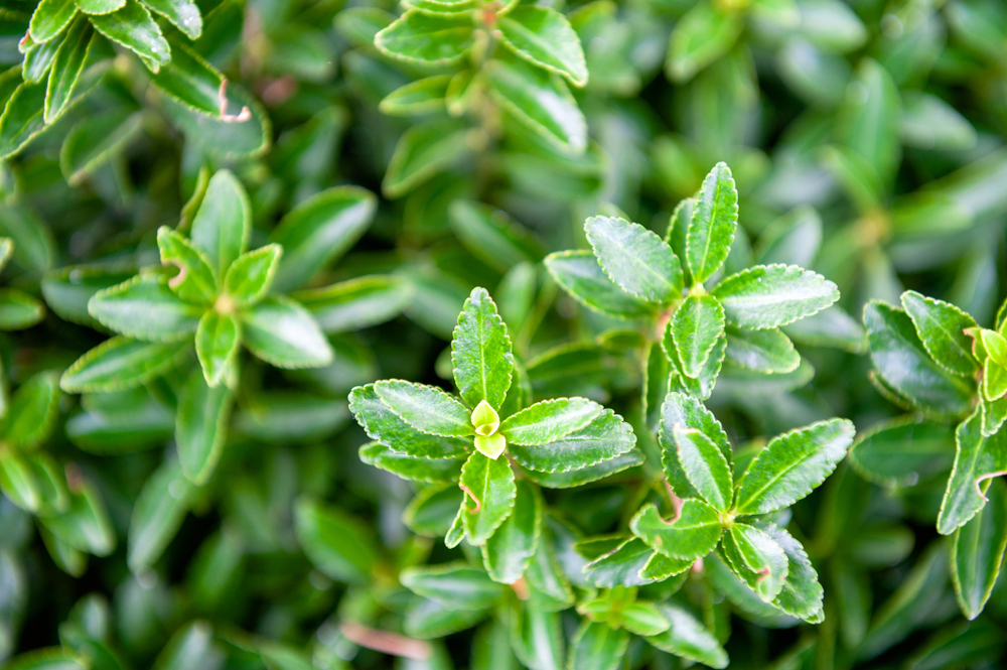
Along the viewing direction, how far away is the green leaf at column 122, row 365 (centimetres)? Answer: Its depth is about 22.3cm.
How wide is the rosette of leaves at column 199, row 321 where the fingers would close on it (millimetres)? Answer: Roughly 53mm.
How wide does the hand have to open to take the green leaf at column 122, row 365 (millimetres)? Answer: Looks like 10mm.
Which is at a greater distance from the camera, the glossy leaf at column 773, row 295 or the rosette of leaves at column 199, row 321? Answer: That's the rosette of leaves.
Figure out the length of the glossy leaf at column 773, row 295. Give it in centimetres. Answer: around 2.0cm
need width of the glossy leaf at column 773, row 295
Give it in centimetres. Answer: roughly 1.0cm
